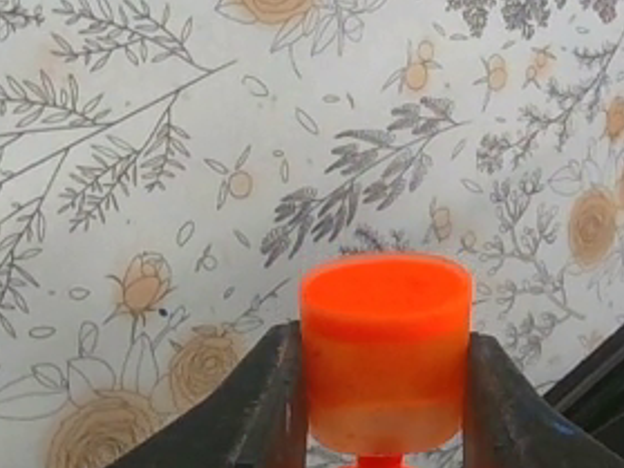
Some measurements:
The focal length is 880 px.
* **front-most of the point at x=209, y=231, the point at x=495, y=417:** the point at x=495, y=417
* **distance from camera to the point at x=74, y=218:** 0.270 metres
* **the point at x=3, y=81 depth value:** 0.252 metres
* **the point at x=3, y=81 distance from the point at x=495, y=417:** 0.195 metres
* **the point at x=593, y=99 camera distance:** 0.415 metres
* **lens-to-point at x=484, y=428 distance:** 0.097 metres
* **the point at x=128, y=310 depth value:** 0.284 metres
